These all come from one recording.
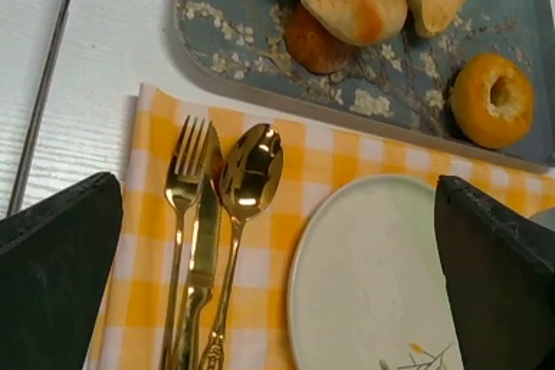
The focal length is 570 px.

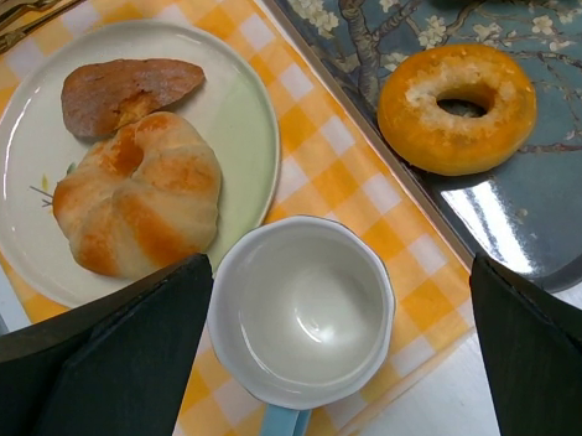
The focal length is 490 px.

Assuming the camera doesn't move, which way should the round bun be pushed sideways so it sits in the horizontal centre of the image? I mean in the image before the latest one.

left

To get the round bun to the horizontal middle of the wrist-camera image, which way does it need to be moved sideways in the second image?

right

